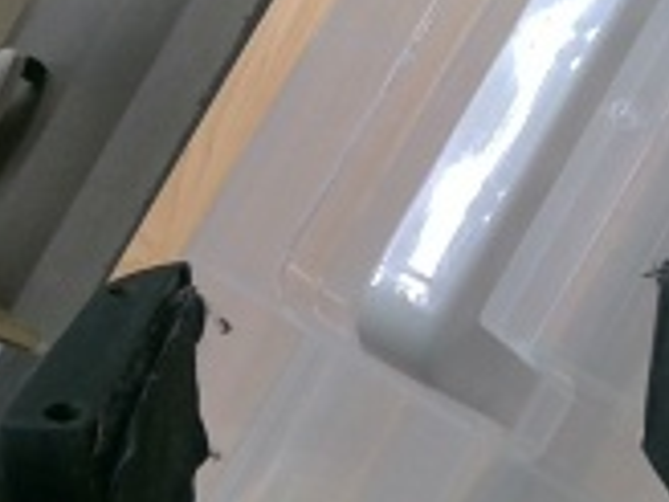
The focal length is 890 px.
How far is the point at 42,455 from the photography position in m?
0.070

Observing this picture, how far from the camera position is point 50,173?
5.683 ft

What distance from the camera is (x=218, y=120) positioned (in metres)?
0.522

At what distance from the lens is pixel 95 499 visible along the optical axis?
0.236ft

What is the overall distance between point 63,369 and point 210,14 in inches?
64.11

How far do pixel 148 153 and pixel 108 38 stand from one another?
36.9 centimetres

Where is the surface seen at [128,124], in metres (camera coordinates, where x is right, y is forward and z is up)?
(-0.381, 1.642, 0.234)

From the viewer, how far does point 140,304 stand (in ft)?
0.309

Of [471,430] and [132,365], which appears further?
[471,430]

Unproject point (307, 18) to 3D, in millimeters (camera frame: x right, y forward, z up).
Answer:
(-15, 510, 133)

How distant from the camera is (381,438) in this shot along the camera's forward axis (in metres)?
0.360

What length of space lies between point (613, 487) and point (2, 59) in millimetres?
1791

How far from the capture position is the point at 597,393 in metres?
0.318

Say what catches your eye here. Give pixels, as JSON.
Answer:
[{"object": "white handle", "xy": [503, 136]}]

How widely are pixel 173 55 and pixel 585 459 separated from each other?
145.7 centimetres

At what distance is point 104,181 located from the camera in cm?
161.7
